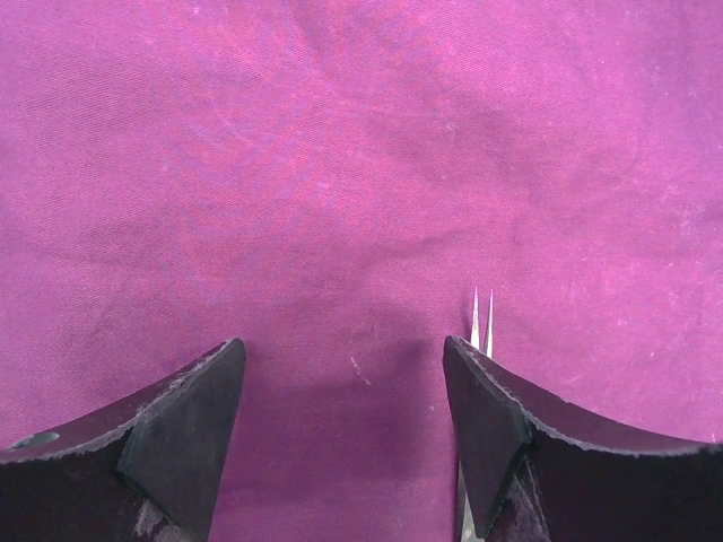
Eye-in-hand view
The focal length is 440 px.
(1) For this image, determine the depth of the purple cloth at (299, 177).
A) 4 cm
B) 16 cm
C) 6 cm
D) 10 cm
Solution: B
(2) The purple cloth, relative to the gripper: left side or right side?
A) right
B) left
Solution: B
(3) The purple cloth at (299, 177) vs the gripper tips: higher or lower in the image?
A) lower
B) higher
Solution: B
